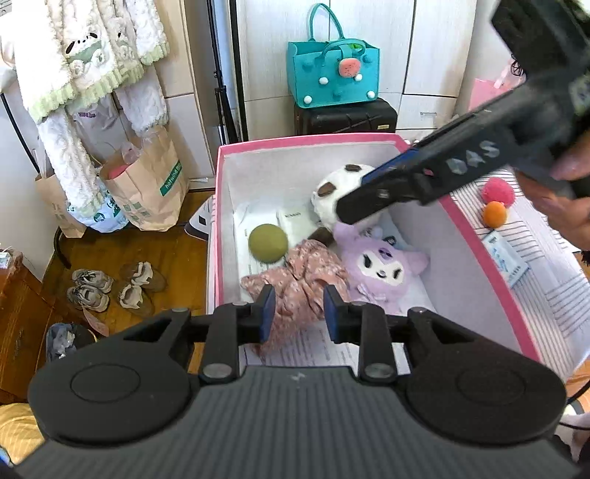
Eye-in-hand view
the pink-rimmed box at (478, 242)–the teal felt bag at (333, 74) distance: 76 cm.
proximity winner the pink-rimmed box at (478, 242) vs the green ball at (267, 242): The pink-rimmed box.
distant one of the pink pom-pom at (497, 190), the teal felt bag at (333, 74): The teal felt bag.
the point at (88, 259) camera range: 106 cm.
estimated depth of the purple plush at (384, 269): 25 cm.
